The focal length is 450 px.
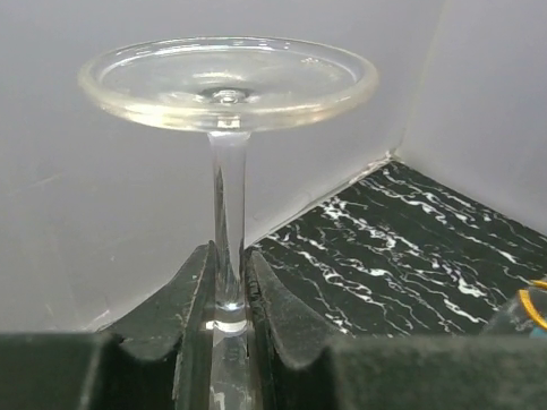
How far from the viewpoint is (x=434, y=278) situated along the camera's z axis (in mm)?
724

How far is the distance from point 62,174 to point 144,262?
0.634 ft

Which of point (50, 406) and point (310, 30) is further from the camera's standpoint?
point (310, 30)

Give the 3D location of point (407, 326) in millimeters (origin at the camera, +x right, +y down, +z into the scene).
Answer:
(187, 172, 642)

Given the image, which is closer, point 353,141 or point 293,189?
point 293,189

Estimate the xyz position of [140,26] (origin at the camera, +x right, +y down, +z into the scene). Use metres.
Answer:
(-0.138, -0.185, 0.450)

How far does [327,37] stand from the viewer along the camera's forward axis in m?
0.680

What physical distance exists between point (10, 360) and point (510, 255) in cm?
86.6

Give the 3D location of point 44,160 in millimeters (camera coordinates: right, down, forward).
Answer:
(-236, -46, 438)

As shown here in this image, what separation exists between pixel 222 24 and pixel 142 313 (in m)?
0.497

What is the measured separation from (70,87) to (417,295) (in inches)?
21.95

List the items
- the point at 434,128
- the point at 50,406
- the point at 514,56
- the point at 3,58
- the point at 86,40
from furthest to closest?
the point at 434,128 → the point at 514,56 → the point at 86,40 → the point at 3,58 → the point at 50,406

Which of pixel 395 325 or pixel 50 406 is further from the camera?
pixel 395 325

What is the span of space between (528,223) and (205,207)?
2.064 feet

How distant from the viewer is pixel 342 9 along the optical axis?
673 millimetres

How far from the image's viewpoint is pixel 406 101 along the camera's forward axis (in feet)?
3.169

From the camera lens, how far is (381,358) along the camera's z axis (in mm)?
34

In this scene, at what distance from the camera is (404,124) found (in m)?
1.015

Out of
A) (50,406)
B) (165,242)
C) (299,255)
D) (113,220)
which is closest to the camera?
(50,406)

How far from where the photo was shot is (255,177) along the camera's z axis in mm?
710

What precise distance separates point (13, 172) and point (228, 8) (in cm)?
30.4

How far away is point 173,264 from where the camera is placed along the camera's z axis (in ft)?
2.158

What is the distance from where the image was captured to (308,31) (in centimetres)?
63.6
